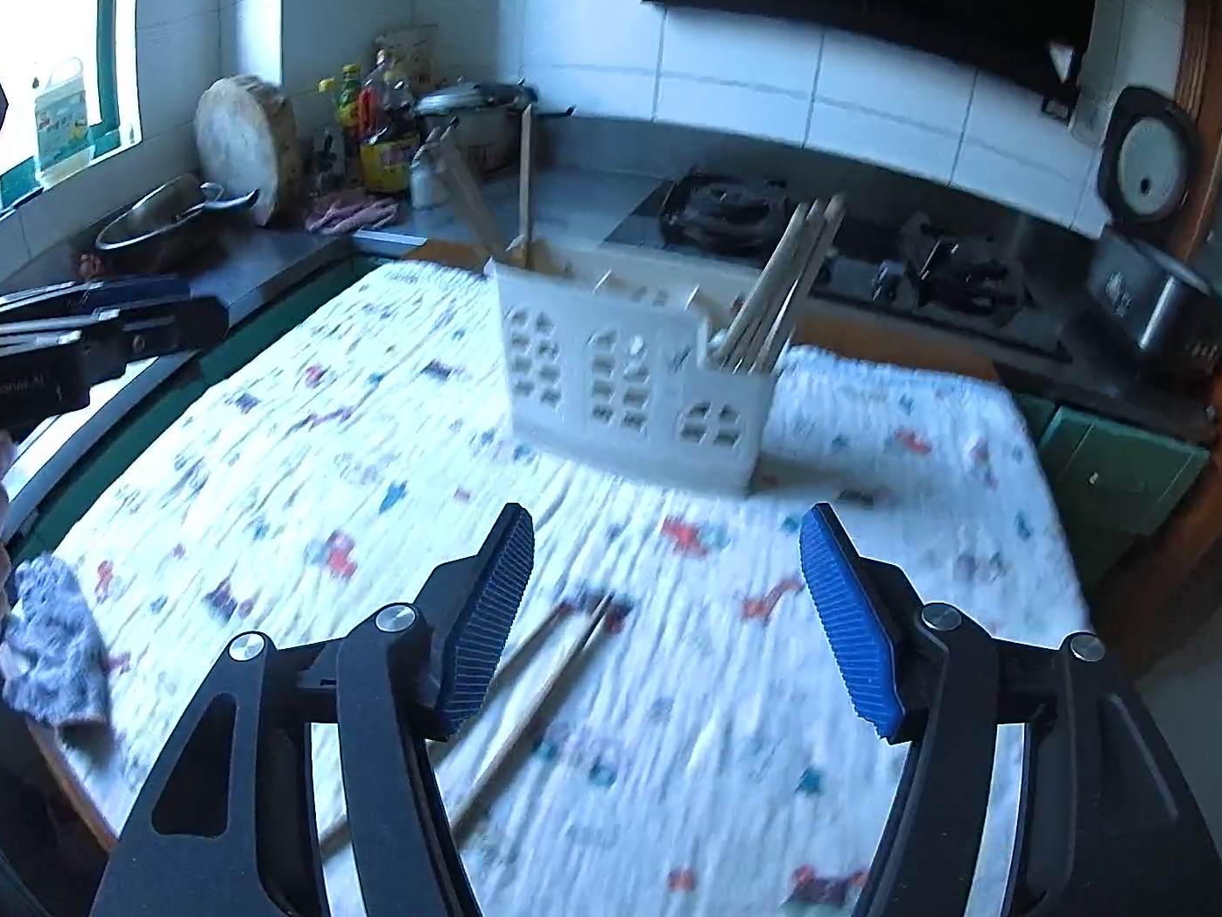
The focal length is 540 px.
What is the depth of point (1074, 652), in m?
0.058
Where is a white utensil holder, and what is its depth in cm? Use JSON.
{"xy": [613, 380], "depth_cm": 33.9}
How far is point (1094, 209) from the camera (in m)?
0.883
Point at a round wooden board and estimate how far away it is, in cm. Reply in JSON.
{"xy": [249, 147], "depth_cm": 66.0}
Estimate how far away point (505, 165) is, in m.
1.080
